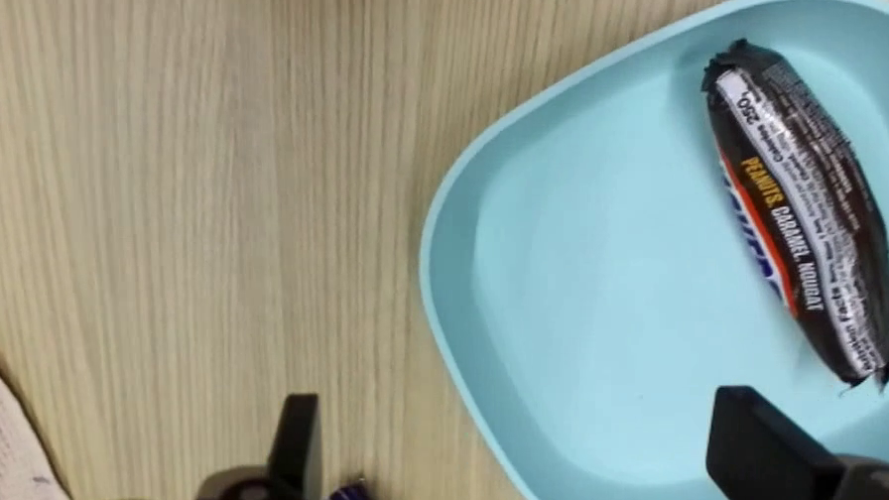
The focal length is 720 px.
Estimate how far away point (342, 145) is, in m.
0.282
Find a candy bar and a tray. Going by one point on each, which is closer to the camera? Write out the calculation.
Candy bar: pixel (809, 217), depth: about 23.8 cm
Tray: pixel (580, 287), depth: about 28.5 cm
Comparison: 23.8 < 28.5
Closer: candy bar
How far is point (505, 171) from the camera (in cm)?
27.3
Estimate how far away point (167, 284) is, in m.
0.314
